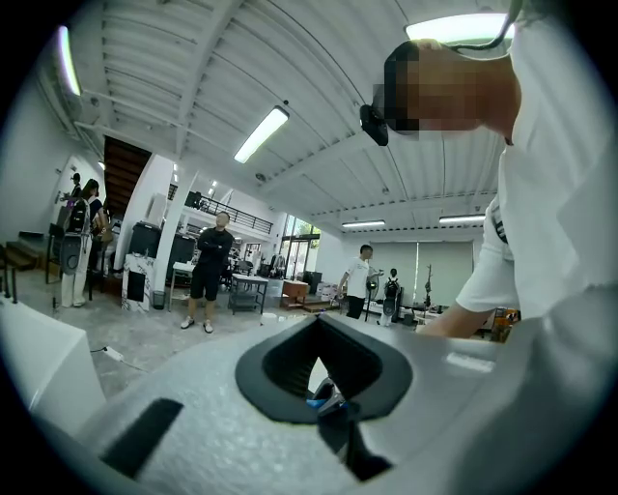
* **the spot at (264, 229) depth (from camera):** 5.8 metres
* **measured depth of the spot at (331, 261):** 5.4 metres
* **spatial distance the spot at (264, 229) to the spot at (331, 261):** 3.0 metres
